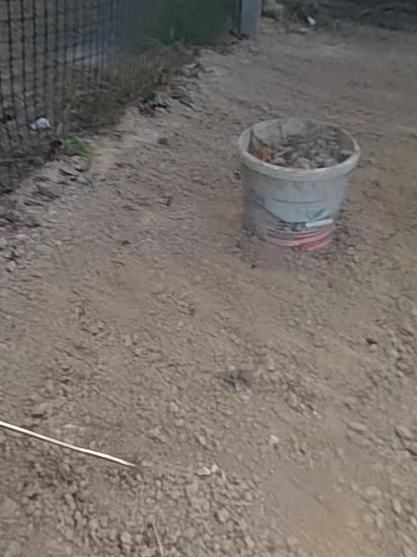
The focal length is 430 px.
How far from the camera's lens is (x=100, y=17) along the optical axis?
1175 millimetres

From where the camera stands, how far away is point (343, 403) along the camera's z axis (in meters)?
0.70

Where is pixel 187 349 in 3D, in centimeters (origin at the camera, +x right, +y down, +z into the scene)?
(-3.8, 12.9, 78.6)

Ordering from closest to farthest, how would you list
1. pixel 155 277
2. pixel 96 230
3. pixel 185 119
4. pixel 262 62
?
1. pixel 155 277
2. pixel 96 230
3. pixel 185 119
4. pixel 262 62

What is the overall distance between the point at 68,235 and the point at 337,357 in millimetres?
664

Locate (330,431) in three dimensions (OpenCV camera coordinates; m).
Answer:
(0.190, 0.238, 0.667)

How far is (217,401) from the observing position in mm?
700

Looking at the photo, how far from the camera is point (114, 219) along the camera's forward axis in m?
1.09

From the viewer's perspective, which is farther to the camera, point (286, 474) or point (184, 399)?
point (184, 399)

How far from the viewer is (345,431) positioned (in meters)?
0.66

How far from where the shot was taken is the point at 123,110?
5.364 ft

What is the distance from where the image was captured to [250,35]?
8.047 ft

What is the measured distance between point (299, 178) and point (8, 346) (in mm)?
640

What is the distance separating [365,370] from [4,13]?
102.6 centimetres

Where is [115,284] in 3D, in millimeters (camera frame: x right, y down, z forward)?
(-201, 12, 928)

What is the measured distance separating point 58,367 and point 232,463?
1.108 ft

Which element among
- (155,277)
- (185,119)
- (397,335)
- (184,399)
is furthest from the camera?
(185,119)

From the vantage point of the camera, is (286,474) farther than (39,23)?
No

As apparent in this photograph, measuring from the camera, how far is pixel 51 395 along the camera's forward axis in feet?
2.35

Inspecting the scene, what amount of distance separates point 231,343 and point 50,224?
55.7 centimetres

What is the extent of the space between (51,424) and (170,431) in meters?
0.19

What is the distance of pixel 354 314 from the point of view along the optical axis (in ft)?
2.81
